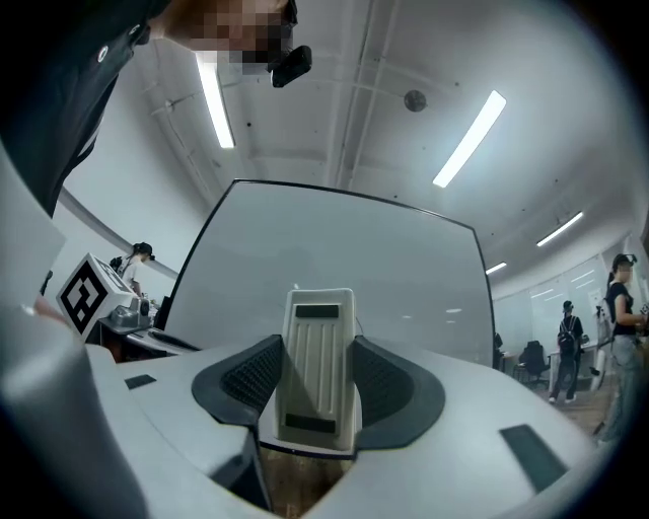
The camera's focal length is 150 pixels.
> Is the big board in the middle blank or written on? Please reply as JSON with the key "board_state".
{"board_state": "blank"}
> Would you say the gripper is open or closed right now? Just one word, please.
Closed
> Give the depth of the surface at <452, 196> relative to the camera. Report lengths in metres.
2.256
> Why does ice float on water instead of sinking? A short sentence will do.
Ice floats because it is less dense than liquid water.
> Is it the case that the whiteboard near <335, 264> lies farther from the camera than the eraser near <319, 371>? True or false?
True.
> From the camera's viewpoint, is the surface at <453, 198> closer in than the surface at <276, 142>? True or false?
False.
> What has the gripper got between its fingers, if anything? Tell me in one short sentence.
It is holding a pale, ridged block that looks like an eraser.
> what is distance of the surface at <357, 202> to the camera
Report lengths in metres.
0.608
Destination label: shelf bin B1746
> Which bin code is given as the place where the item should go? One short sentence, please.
The item should go to bin B1746.
